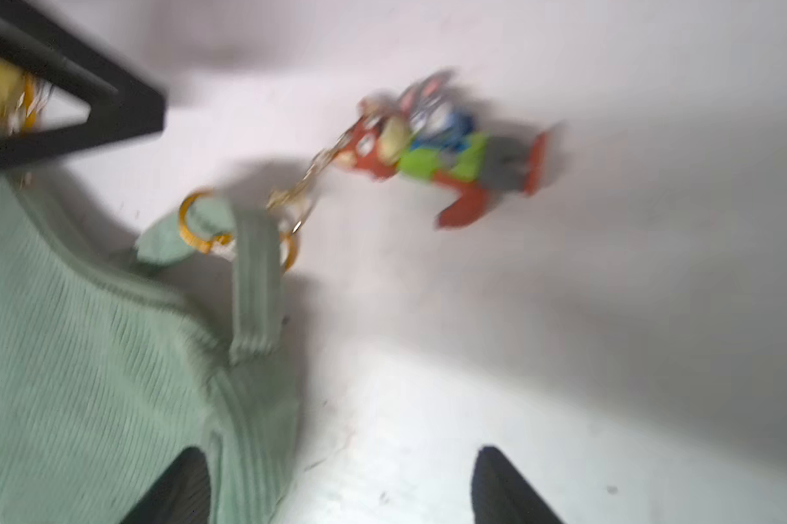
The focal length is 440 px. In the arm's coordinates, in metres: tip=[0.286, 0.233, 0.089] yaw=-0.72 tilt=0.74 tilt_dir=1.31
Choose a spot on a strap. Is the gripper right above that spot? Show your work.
Strap: at (162, 248)
Spot straight below the gripper: (419, 401)
Error right in the picture ~ -0.127 m
Error up in the picture ~ 0.060 m
Picture right, in the arm's axes = (cos(yaw), sin(yaw)) = (cos(-0.72), sin(-0.72)) = (0.752, -0.659)
Picture up, in the arm's axes = (-sin(yaw), cos(yaw)) = (0.659, 0.752)
Move = error right * picture right + error up * picture up = -0.127 * (0.752, -0.659) + 0.060 * (0.659, 0.752) = (-0.056, 0.129) m
New position = tip + move = (0.286, 0.233) + (-0.056, 0.129) = (0.230, 0.362) m
Distance to move = sqrt((-0.056)**2 + 0.129**2) = 0.141 m
Lined up (within 0.02 m)? 0.141 >= 0.02, so no
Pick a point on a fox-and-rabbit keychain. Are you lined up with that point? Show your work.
Fox-and-rabbit keychain: at (412, 135)
Spot straight below the gripper: (419, 401)
Error right in the picture ~ 0.003 m
Error up in the picture ~ 0.094 m
Picture right, in the arm's axes = (cos(yaw), sin(yaw)) = (cos(-0.72), sin(-0.72)) = (0.752, -0.659)
Picture up, in the arm's axes = (-sin(yaw), cos(yaw)) = (0.659, 0.752)
Move = error right * picture right + error up * picture up = 0.003 * (0.752, -0.659) + 0.094 * (0.659, 0.752) = (0.064, 0.069) m
New position = tip + move = (0.286, 0.233) + (0.064, 0.069) = (0.350, 0.302) m
Distance to move = sqrt(0.064**2 + 0.069**2) = 0.094 m
Lined up (within 0.02 m)? 0.094 >= 0.02, so no
